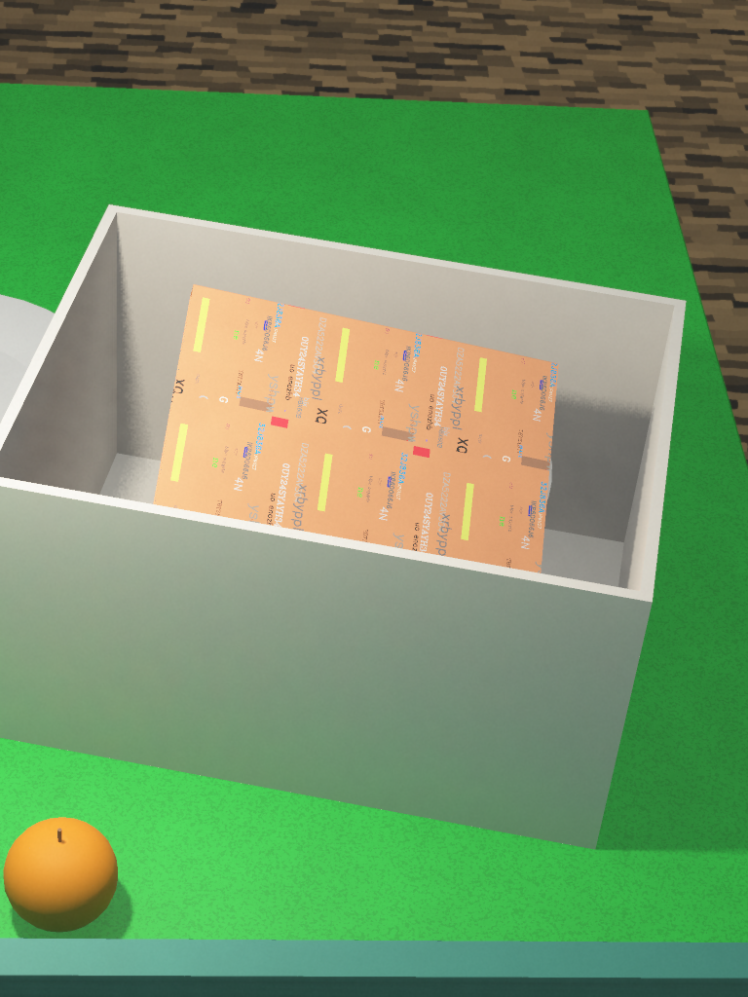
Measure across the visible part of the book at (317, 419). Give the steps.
True span ≈ 24.1 cm
Edge pixels: (172, 394), (549, 461)
Span in the image = √((549 - 172)² + (461 - 394)²) = 383 px
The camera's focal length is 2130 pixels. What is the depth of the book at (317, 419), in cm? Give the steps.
Distance = focal length · true span / span in the image = 2130 · 24.1 / 383 = 134.0 cm
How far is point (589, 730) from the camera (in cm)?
128.8
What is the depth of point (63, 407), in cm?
140.8
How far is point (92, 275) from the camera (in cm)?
142.2
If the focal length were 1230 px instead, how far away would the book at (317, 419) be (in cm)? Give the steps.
Distance = focal length · true span / span in the image = 1230 · 24.1 / 383 = 77.4 cm
